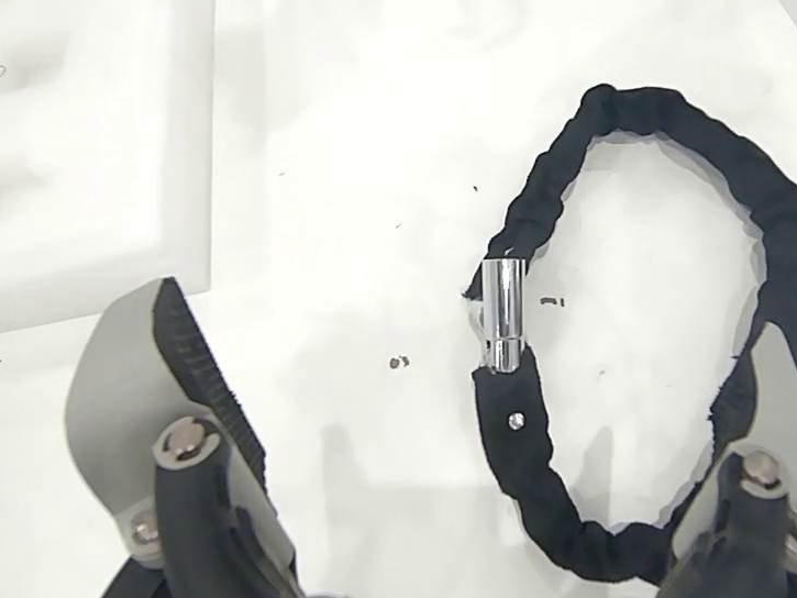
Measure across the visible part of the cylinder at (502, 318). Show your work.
Actual size ≈ 5.0 cm
Edge pixels: (502, 258), (502, 373)
Size in pixels = 373 - 258 = 115 px
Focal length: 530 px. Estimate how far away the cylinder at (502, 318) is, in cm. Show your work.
Depth = focal length × actual size / size in pixels = 530 × 5.0 / 115 = 23.0 cm
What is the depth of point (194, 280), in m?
0.262
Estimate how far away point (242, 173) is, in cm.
30.0
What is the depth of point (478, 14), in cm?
34.3
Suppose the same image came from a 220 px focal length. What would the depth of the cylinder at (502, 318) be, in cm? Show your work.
Depth = focal length × actual size / size in pixels = 220 × 5.0 / 115 = 9.6 cm
